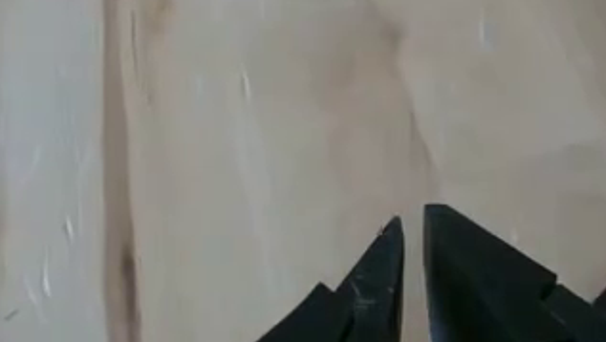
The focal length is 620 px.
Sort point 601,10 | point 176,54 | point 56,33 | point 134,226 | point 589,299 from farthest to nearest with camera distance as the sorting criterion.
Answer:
point 56,33 → point 176,54 → point 134,226 → point 601,10 → point 589,299

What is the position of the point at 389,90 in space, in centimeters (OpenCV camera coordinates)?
(2.6, -2.4, 18.3)

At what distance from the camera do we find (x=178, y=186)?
0.19m

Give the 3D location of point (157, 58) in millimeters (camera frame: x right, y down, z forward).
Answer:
(-49, -39, 215)

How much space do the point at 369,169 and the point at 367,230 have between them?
0.059ft

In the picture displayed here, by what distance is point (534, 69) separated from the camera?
6.71 inches

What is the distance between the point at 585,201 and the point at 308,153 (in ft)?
0.25

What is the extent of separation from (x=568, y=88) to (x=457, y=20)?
40 mm

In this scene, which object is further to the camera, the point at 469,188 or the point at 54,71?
the point at 54,71

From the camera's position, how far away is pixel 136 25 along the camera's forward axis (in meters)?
0.22

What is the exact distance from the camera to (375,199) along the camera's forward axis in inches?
6.73

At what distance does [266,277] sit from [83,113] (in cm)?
9.1

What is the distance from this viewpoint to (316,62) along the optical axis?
0.20 meters

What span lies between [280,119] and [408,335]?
74 millimetres

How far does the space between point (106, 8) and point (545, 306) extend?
20.7 cm

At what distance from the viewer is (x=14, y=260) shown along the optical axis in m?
0.20

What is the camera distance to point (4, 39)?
24.2 centimetres

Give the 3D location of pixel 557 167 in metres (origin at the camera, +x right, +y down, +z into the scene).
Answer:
(0.067, -0.001, 0.158)

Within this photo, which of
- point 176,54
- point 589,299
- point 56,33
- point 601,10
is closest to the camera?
point 589,299

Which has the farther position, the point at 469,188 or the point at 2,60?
the point at 2,60

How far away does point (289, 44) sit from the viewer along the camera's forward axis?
0.20 metres

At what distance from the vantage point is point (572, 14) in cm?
17.3

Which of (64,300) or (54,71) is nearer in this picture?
(64,300)
